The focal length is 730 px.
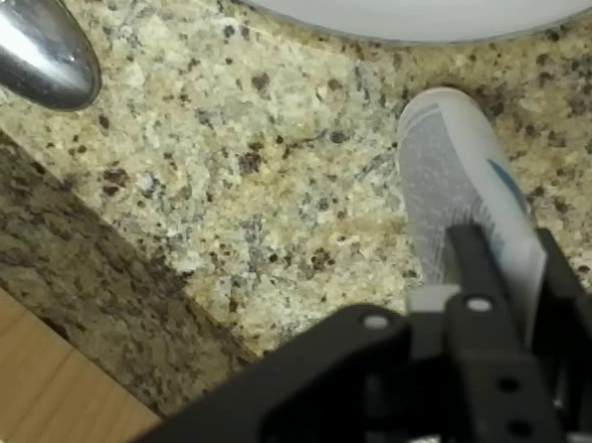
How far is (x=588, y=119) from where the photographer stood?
313 millimetres

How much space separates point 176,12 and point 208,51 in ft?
0.070

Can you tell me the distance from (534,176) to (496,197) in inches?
7.07

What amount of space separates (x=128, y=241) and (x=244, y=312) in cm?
6.9

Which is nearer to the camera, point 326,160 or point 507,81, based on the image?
point 507,81

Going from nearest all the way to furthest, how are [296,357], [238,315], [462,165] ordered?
[296,357] < [462,165] < [238,315]

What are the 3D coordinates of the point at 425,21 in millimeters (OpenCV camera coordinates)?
(56, -87, 309)

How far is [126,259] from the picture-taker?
372mm

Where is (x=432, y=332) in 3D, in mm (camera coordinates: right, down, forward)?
(24, 19, 126)

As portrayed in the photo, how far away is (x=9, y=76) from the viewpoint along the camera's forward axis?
1.117 feet

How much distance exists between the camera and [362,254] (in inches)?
14.25

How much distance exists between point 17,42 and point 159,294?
5.28 inches

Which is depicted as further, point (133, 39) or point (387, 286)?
point (387, 286)

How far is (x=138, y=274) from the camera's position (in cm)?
37.3

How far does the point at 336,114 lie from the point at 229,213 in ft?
0.245

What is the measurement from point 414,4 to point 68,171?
186 mm

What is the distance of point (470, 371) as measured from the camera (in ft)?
0.323

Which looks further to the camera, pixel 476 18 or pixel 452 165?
pixel 476 18

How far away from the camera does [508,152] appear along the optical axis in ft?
1.070

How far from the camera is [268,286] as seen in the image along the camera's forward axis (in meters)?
0.379

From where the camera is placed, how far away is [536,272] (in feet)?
0.469

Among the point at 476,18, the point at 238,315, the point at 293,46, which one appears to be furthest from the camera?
the point at 238,315

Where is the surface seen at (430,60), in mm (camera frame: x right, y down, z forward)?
(59, -71, 315)
